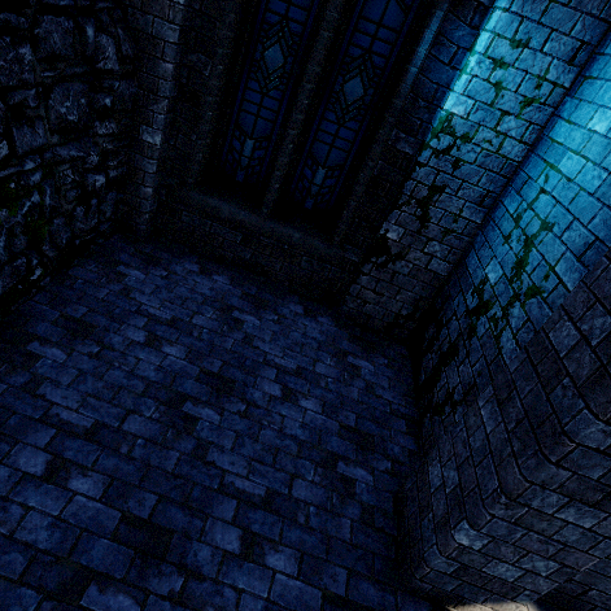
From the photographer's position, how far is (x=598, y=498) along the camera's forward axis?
2.45 m

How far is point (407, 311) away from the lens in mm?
5500

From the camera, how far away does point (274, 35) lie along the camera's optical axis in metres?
4.49

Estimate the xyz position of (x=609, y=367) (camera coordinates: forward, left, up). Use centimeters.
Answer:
(216, -150, -30)

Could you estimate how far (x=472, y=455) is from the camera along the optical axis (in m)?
2.99

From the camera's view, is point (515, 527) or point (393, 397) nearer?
point (515, 527)

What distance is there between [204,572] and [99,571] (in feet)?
2.17

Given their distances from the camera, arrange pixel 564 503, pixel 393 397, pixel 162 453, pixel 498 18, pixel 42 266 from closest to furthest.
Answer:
1. pixel 564 503
2. pixel 162 453
3. pixel 498 18
4. pixel 42 266
5. pixel 393 397

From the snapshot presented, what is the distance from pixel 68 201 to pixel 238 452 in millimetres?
3120

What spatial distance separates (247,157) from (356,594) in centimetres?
469

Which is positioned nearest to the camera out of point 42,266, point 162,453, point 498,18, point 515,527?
point 515,527

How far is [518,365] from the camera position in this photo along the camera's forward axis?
9.38 ft

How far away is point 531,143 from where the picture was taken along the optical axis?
4.19 metres

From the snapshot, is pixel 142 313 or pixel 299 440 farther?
pixel 142 313

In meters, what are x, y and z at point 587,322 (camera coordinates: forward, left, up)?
(2.40, -1.56, -0.08)

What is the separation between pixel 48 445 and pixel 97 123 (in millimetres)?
3217

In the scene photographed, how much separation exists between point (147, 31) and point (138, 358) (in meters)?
3.38

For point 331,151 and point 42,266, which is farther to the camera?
point 331,151

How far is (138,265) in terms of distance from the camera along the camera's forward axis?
5073 mm

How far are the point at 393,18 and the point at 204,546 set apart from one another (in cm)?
518

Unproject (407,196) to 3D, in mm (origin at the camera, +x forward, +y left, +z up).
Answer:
(4662, -1146, 1245)

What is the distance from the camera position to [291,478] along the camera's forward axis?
3.66 m

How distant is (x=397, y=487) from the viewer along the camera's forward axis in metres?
3.99
